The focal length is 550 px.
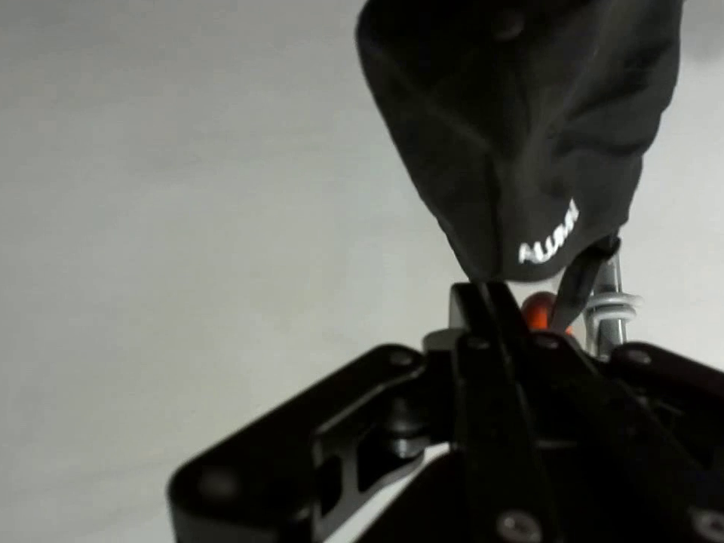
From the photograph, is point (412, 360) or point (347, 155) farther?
point (347, 155)

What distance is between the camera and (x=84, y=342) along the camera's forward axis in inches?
31.64

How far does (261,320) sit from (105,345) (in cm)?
22.5

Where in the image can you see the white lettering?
(550, 240)

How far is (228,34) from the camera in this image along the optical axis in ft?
3.009

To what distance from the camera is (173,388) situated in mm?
767

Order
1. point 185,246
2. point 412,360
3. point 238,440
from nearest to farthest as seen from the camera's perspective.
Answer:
point 238,440 → point 412,360 → point 185,246

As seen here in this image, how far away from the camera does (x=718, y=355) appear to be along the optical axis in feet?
2.198

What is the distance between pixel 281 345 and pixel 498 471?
0.699m

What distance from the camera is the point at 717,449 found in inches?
4.27

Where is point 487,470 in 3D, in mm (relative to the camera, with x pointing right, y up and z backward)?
(18, -29, -79)

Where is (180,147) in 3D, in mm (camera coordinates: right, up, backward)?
(-280, 192, -869)

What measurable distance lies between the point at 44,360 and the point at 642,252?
839 mm

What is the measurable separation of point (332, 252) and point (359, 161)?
0.144 meters

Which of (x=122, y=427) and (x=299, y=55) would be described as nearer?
(x=122, y=427)

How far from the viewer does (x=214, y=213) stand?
829mm

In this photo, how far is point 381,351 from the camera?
0.122 metres

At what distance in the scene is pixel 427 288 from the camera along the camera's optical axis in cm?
75.4
